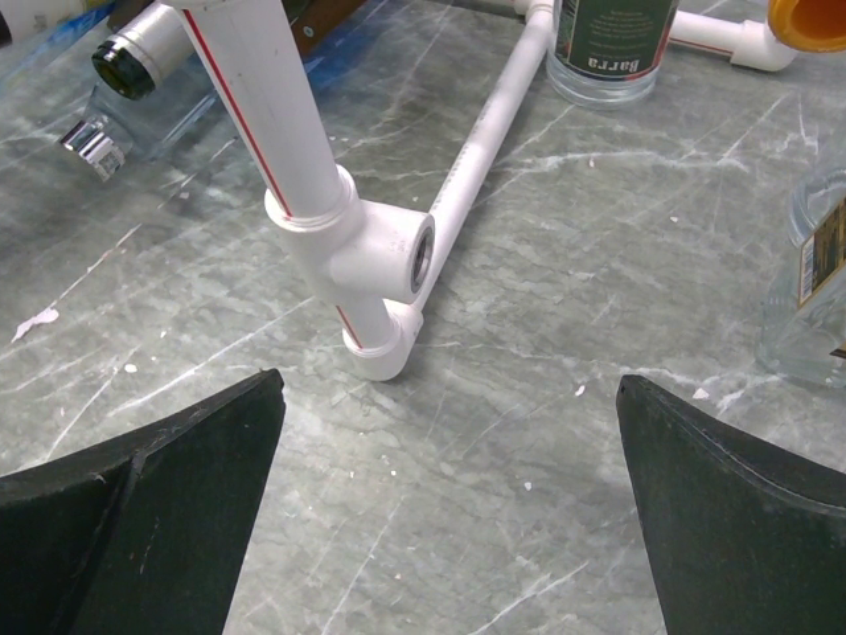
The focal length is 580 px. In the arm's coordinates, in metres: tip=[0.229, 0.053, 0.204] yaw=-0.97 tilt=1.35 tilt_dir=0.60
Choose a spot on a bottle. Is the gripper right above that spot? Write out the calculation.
Bottle: at (612, 32)
Spot straight below the gripper: (472, 511)
Error right in the picture ≈ 0.103 m
Error up in the picture ≈ 0.313 m
Picture right, in the arm's axes = (cos(yaw), sin(yaw)) = (cos(-0.97), sin(-0.97)) = (0.565, -0.825)
Picture up, in the arm's axes = (-sin(yaw), cos(yaw)) = (0.825, 0.565)
Move = error right · picture right + error up · picture up = 0.103 · (0.565, -0.825) + 0.313 · (0.825, 0.565) = (0.316, 0.092) m
Goal = tip + move = (0.229, 0.053) + (0.316, 0.092) = (0.545, 0.145) m
Length of the move = √(0.316² + 0.092²) = 0.329 m
Lined up (within 0.02 m)? 0.329 ≥ 0.02, so no
